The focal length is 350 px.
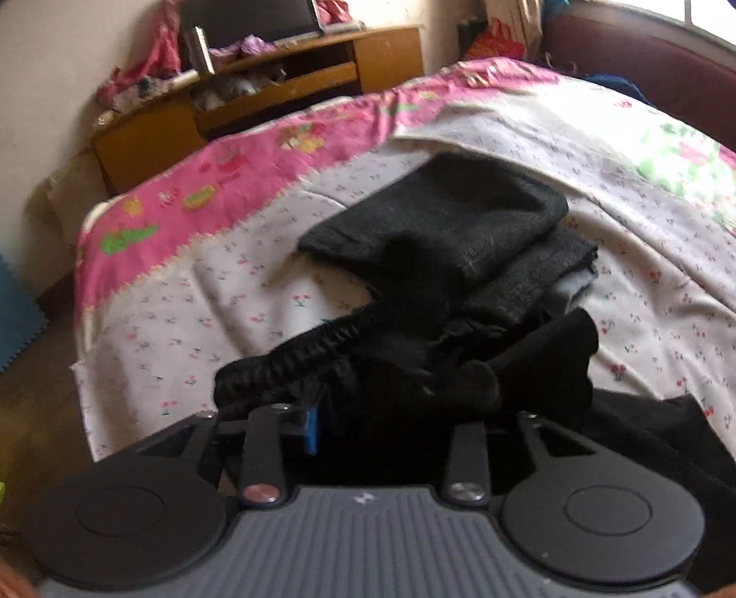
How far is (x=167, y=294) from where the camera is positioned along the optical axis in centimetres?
36.2

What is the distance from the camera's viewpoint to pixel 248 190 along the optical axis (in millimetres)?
513

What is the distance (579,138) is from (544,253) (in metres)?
0.416

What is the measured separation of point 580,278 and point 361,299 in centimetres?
19.5

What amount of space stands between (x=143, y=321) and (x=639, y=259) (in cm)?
55.9

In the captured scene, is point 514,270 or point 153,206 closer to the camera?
point 514,270

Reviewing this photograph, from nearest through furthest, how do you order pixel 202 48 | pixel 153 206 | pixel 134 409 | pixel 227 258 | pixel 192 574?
1. pixel 192 574
2. pixel 134 409
3. pixel 227 258
4. pixel 153 206
5. pixel 202 48

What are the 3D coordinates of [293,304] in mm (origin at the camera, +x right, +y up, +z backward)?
(-68, -5, -315)

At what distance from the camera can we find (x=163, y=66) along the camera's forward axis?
92.0 centimetres

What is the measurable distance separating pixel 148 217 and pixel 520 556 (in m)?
0.633

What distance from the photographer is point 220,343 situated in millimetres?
303

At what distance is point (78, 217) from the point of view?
41.26 inches

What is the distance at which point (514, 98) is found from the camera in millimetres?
665

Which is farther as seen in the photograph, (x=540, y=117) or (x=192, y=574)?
(x=540, y=117)

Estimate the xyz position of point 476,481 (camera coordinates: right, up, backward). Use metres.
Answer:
(0.021, -0.035, -0.057)

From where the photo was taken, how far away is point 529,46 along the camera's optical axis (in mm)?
1507

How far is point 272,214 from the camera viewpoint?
438mm

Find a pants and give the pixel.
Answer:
[414, 369]
